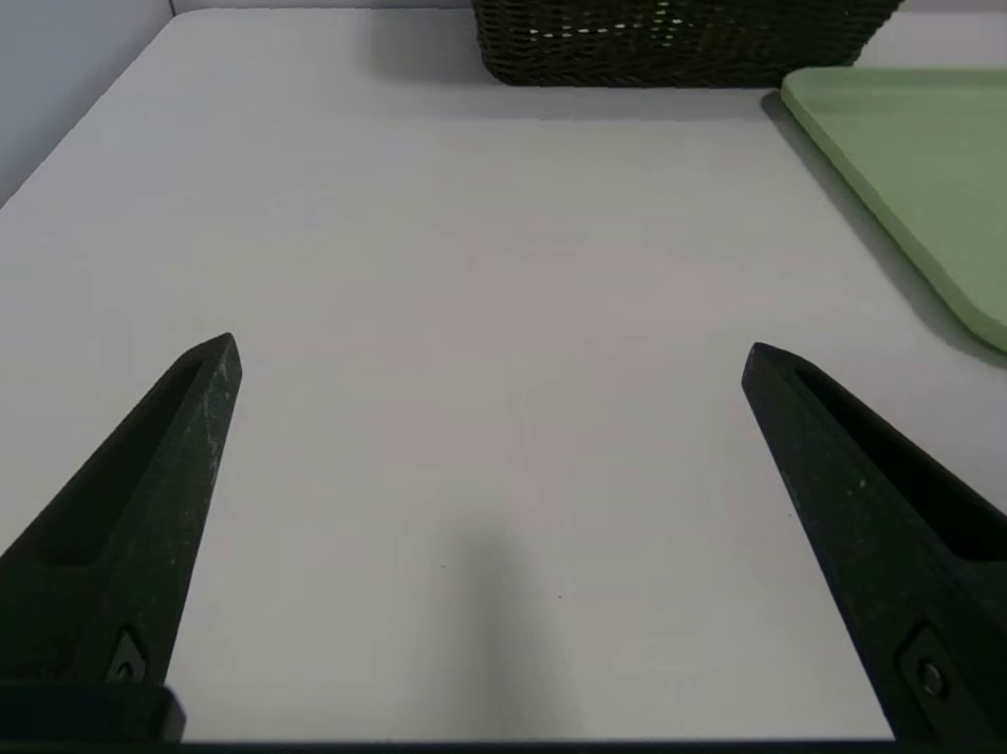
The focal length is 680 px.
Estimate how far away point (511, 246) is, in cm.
31.0
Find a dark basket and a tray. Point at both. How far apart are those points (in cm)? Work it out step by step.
Dark basket: pixel (682, 40), depth ≈ 40.8 cm
Tray: pixel (999, 185), depth ≈ 34.4 cm
Difference in the image plane ≈ 17.4 cm
Depth difference = 40.8 - 34.4 = 6.4 cm
Straight-line distance = sqrt(difference in the image plane^2 + depth difference^2) = sqrt(17.4^2 + 6.4^2) = 18.5 cm
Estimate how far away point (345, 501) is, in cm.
21.1
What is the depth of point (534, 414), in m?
0.237
